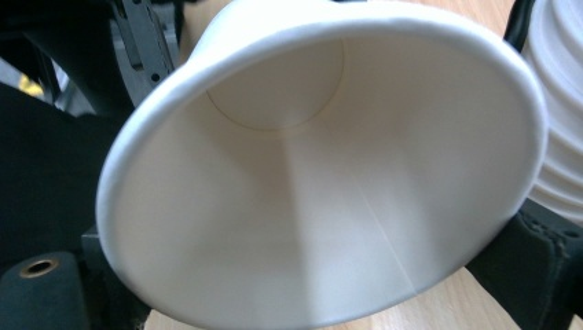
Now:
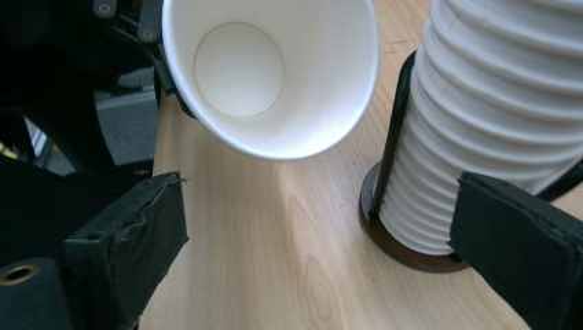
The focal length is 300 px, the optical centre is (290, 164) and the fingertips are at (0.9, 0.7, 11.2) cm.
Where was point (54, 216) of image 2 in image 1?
[60, 160]
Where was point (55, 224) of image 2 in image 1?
[59, 169]
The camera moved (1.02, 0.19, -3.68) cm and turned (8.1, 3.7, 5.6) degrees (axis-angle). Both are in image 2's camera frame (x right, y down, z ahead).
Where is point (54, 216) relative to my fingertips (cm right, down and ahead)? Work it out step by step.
In image 1: (60, 160)
Lens distortion: small
Without the rotation = (60, 160) rotated by (-8.1, -3.7, -5.6) degrees = (27, 229)
Disparity in x = 27 - 54 = -27 px
Pixels from centre = 27 - 290 = -263 px
Depth = (focal length · move right - pixels from centre · move ahead) / disparity = (300 · 1.02 - (-263) · (-3.68)) / (-27) = (306 - 967.84) / (-27) = -661.84 / (-27) = 24.5 cm
Right of the camera ≈ -19.6 cm
Down from the camera ≈ 4.3 cm
From the fingertips = (right, down, depth) - fingertips = (-19.6, 4.3, 24.5) - (0.9, 0.7, 11.2) = (-20.5, 3.6, 13.3) cm
If I closed now, would that point be between the fingertips? no
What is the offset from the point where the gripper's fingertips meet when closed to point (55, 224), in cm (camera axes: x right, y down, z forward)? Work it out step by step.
In image 1: (59, 169)
Lens distortion: small
Without the rotation = (59, 169) rotated by (-8.1, -3.7, -5.6) degrees = (26, 239)
Disparity in x = 26 - 55 = -29 px
Pixels from centre = 26 - 290 = -264 px
Depth = (focal length · move right - pixels from centre · move ahead) / disparity = (300 · 1.02 - (-264) · (-3.68)) / (-29) = (306 - 971.52) / (-29) = -665.52 / (-29) = 22.9 cm
Right of the camera ≈ -18.2 cm
Down from the camera ≈ 4.7 cm
From the fingertips = (right, down, depth) - fingertips = (-18.2, 4.7, 22.9) - (0.9, 0.7, 11.2) = (-19.1, 4.0, 11.7) cm
If I closed now, would that point be between the fingertips? no
